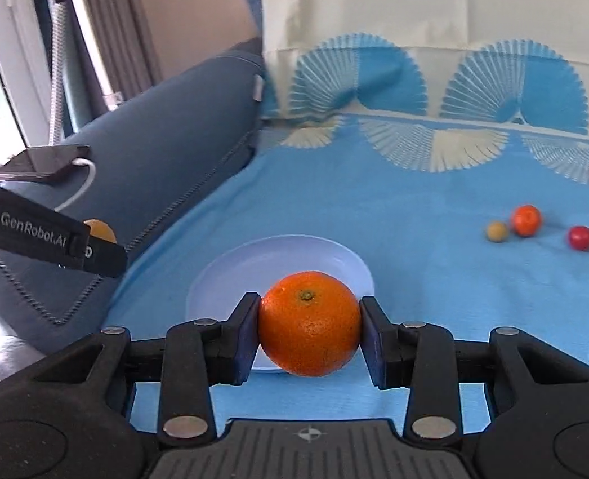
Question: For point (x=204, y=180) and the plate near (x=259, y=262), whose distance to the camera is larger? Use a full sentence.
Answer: For point (x=204, y=180) versus the plate near (x=259, y=262), the deeper object is point (x=204, y=180).

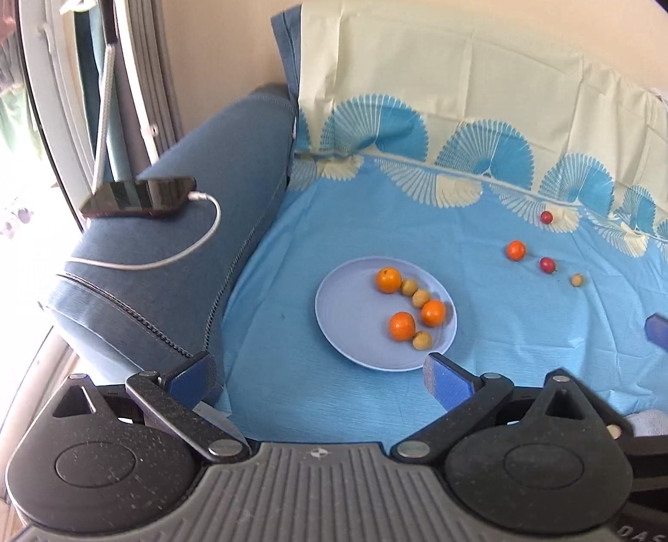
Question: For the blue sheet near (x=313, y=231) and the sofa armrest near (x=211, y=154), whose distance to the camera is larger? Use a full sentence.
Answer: For the blue sheet near (x=313, y=231) versus the sofa armrest near (x=211, y=154), the deeper object is the blue sheet.

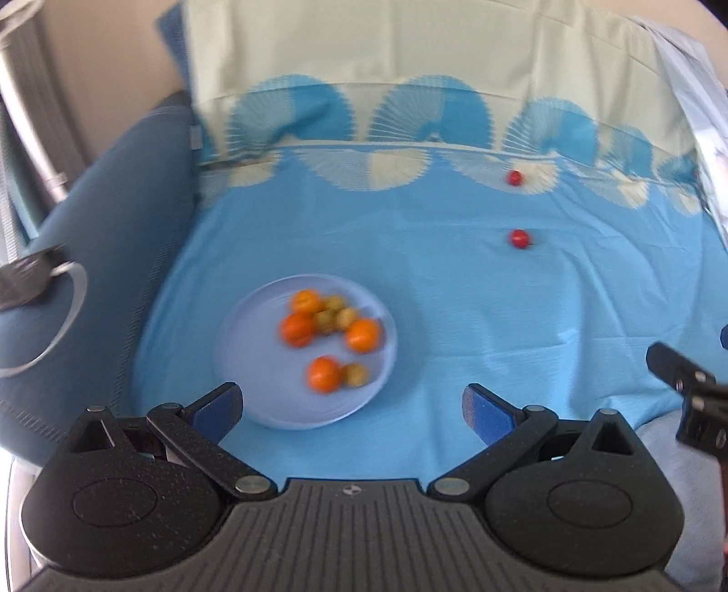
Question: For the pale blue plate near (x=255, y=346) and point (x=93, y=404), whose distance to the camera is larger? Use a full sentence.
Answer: For the pale blue plate near (x=255, y=346) versus point (x=93, y=404), the deeper object is the pale blue plate near (x=255, y=346).

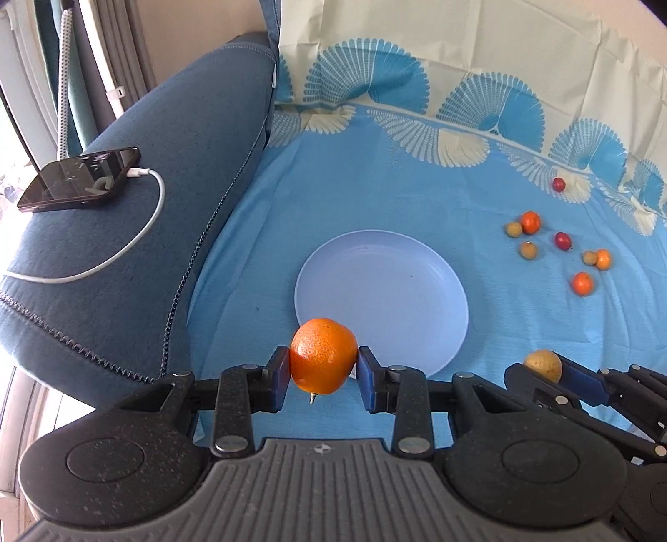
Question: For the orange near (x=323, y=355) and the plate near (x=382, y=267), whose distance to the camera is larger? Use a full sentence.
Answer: For the orange near (x=323, y=355) versus the plate near (x=382, y=267), the deeper object is the plate.

